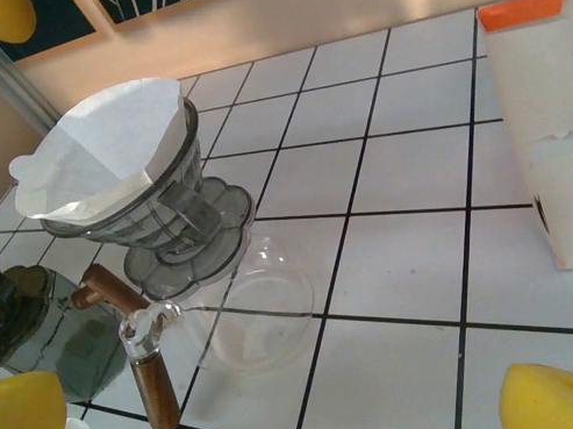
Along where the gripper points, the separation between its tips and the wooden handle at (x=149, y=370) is 15 centimetres.
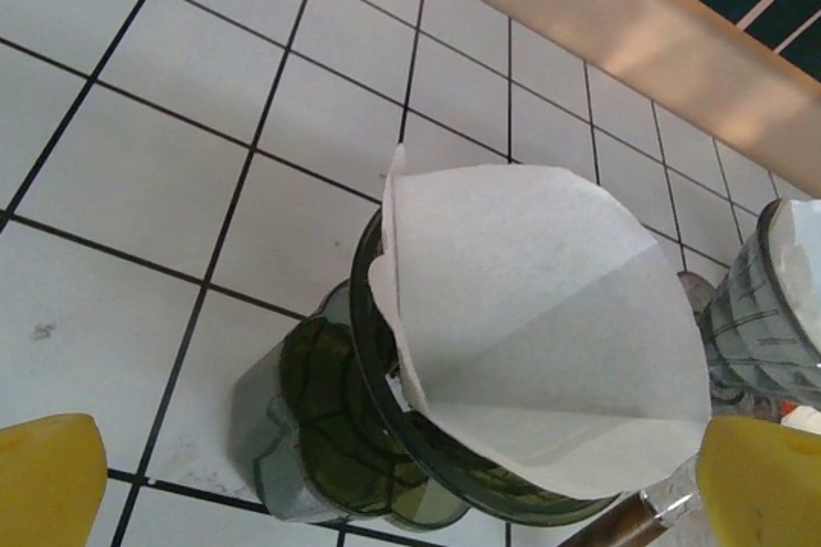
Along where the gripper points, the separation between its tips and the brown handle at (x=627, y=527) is 12 centimetres.
